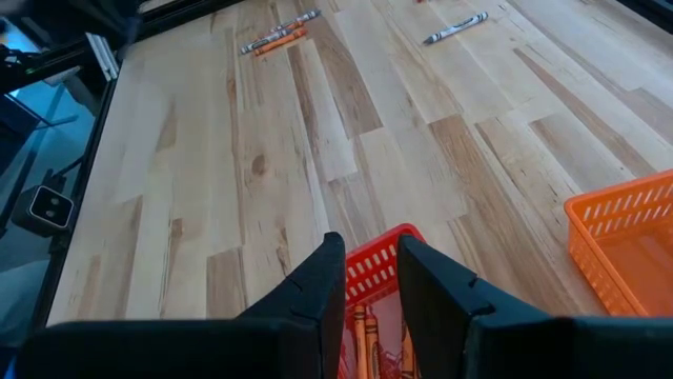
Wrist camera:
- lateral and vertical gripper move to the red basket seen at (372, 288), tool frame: right by 13 mm and down by 117 mm
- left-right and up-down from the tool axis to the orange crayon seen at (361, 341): right by 3 mm and down by 145 mm
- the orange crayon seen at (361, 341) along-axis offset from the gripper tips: 106 mm
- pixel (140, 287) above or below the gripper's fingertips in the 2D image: below
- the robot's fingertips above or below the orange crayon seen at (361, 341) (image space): above
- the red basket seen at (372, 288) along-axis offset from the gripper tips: 134 mm
